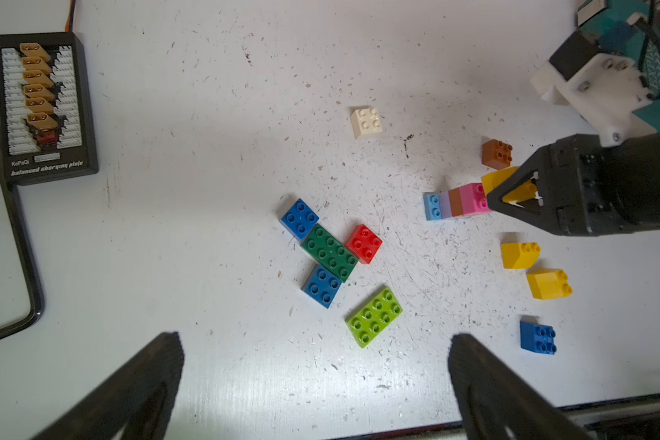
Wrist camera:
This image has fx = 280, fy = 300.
If objects are stored in an array ordered by image column, with index 0 at the left, which gets the last index: the hex key located at (x=16, y=327) or the dark green long brick located at (x=335, y=257)?
[A] the dark green long brick
[B] the hex key
=> [A] the dark green long brick
So that the arms' paths don't cross, which object should the left-hand arm in the image handle, the red square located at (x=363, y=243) or the hex key located at (x=16, y=327)?
[A] the red square
[B] the hex key
=> [B] the hex key
If grasping right here misses the red square, should the retry be further to the left or right in the camera view?
[A] right
[B] left
=> [A] right
